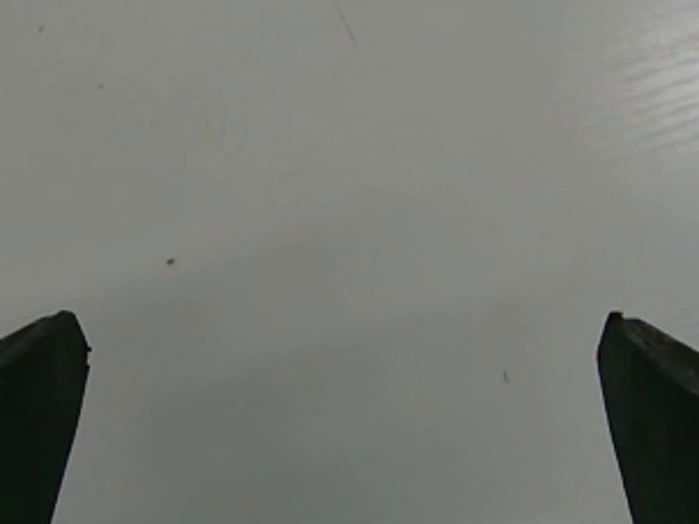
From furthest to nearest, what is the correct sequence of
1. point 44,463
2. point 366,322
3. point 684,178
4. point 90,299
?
point 90,299 → point 366,322 → point 684,178 → point 44,463

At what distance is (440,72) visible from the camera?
1.013 feet

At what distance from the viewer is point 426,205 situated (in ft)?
1.03

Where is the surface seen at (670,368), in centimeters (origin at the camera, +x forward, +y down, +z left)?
(11.5, 1.4, -4.1)

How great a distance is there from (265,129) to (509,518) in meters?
0.16

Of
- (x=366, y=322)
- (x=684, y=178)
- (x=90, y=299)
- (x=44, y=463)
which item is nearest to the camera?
(x=44, y=463)

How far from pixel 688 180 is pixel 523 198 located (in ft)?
0.18

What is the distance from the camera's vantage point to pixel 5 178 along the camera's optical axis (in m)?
0.35

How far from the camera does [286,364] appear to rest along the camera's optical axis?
0.33 meters

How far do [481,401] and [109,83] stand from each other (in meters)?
0.18

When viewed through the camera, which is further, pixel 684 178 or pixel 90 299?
pixel 90 299

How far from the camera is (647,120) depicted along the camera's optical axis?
0.30 metres

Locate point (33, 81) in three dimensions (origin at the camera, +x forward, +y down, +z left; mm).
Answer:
(342, -69, 120)

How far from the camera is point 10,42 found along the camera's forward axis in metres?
0.34

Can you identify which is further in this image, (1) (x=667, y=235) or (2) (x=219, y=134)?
(2) (x=219, y=134)

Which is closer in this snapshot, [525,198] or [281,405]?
[525,198]

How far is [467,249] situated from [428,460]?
7.7 centimetres

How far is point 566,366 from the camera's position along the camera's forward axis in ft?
1.02

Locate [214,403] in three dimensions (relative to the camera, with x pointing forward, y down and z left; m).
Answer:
(0.340, 0.052, 0.050)

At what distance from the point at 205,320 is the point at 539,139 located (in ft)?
0.45

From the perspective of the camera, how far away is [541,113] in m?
0.30

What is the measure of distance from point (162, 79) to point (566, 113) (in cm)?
14.6

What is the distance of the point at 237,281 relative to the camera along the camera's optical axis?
0.33m
